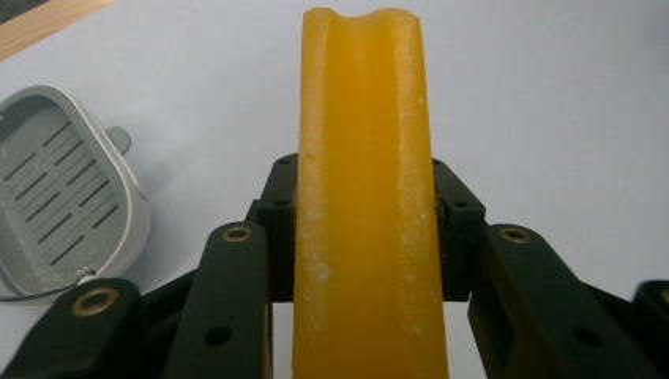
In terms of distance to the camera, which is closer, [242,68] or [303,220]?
[303,220]

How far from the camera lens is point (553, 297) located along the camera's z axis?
0.058 m

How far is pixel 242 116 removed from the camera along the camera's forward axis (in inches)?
10.11

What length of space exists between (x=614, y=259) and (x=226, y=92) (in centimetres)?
30.1

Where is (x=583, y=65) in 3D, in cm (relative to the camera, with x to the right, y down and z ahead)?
(20.6, -10.3, 28.1)

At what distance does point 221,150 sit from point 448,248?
0.202 m

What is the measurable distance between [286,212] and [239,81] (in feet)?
0.703

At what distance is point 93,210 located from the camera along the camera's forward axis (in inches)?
7.52

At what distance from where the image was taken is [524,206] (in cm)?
24.1

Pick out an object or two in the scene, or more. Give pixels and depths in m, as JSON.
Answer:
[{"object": "orange soap bar", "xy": [366, 206], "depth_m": 0.080}, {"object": "grey soap dish", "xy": [59, 190], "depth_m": 0.197}]

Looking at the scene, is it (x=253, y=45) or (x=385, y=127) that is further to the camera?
(x=253, y=45)

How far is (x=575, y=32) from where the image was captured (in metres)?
0.292

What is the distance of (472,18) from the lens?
29.4cm

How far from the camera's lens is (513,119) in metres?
0.263

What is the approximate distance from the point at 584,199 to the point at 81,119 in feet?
1.088

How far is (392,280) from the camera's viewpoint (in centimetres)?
7.5

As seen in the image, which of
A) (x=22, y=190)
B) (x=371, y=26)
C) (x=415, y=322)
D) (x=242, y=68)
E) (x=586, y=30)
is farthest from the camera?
(x=586, y=30)

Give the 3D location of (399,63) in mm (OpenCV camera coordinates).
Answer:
(18, -34, 92)
